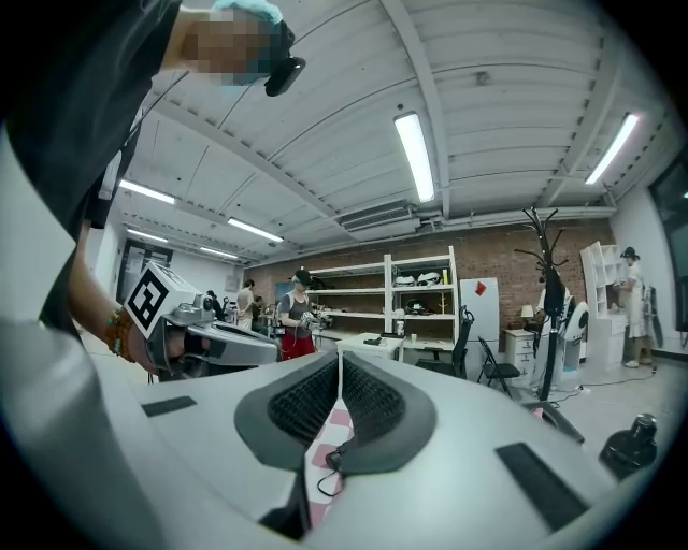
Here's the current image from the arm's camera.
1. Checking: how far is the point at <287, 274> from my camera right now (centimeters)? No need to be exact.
521 cm.
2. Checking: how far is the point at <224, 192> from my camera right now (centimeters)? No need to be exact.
234 cm.
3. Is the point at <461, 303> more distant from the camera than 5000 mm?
No.
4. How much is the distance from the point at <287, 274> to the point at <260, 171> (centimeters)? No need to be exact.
376 cm.
